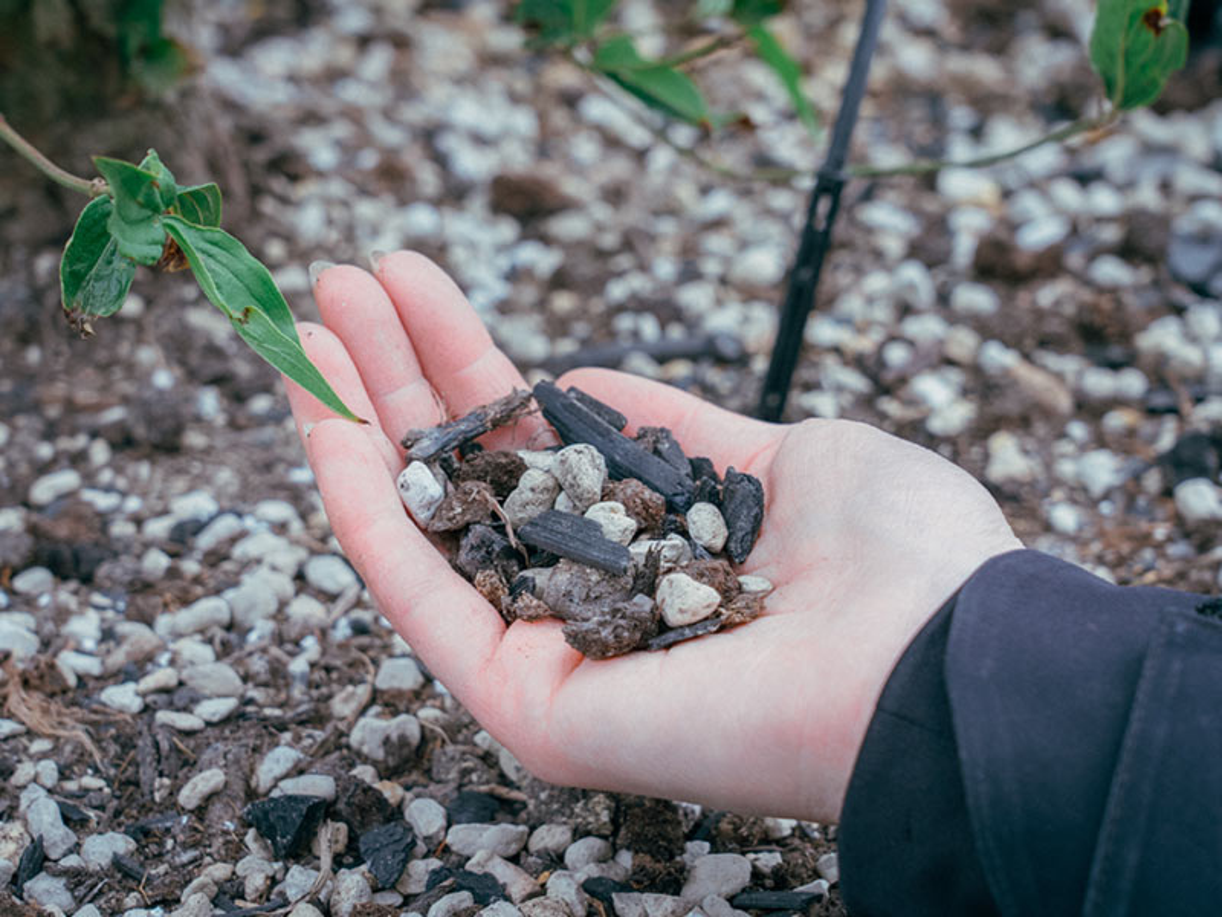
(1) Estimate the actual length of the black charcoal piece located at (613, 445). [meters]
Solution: 0.045 m.
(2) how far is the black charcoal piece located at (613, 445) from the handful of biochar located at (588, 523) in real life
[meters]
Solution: 0.027 m.
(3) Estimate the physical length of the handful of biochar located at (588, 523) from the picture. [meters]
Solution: 0.087 m.
